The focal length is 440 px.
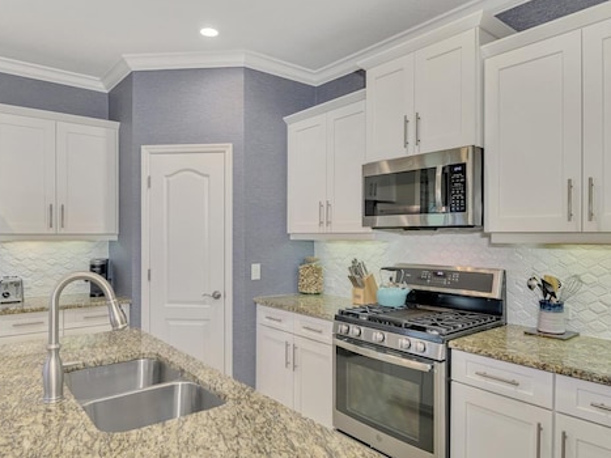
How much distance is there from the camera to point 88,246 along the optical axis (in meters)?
3.84

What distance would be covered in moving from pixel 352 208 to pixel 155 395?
196cm

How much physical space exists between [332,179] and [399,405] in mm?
1619

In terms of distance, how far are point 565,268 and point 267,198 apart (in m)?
2.12

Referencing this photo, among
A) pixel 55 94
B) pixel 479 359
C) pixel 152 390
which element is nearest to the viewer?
pixel 152 390

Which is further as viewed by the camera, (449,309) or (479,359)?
(449,309)

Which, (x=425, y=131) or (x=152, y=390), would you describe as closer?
(x=152, y=390)

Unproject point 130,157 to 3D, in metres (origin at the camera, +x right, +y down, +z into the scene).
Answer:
(-1.39, -0.56, 3.50)

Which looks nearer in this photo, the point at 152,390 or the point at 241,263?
the point at 152,390

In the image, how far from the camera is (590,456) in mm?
1665

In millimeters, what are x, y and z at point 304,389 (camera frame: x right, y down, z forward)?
(-10, 1084, 2993)

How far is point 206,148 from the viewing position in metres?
3.43

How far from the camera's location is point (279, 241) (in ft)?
12.0

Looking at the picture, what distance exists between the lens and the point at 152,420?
1513 millimetres

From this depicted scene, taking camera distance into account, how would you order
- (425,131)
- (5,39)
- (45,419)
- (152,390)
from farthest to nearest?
1. (5,39)
2. (425,131)
3. (152,390)
4. (45,419)

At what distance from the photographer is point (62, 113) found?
3.72 metres

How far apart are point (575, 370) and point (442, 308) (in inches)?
42.4

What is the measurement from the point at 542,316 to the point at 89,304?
9.77 ft

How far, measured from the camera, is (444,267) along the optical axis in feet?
9.19

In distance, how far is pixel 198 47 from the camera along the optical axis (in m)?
3.31

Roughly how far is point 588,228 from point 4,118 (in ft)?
12.3

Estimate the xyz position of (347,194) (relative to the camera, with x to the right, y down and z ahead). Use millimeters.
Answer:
(295, -245, 3168)

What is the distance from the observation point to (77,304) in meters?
3.25
